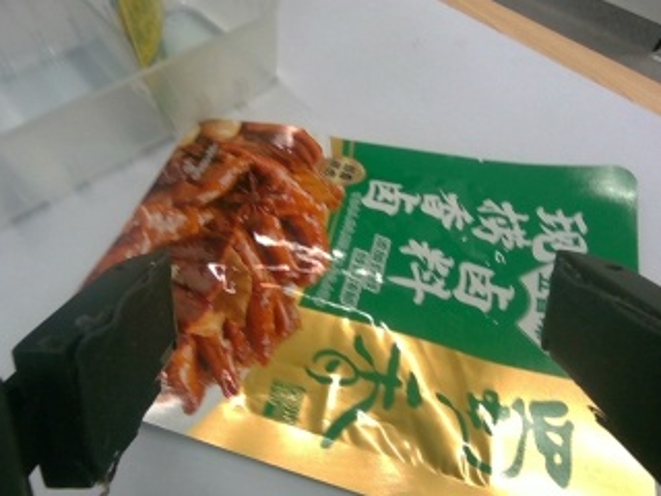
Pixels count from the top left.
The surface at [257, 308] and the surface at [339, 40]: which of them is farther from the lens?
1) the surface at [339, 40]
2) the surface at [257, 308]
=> 1)
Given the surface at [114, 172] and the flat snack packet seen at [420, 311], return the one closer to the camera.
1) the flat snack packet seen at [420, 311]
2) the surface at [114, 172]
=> 1)
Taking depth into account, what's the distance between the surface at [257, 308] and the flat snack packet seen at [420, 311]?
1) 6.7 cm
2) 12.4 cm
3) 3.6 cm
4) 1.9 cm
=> 1)
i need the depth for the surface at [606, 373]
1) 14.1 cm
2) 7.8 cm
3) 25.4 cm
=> 2)
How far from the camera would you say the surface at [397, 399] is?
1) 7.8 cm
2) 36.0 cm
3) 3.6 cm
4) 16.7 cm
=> 4)
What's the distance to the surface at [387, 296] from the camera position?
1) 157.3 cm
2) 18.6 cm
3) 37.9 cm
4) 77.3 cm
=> 2)
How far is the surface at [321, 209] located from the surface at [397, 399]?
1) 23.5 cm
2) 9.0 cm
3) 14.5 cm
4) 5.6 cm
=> 2)
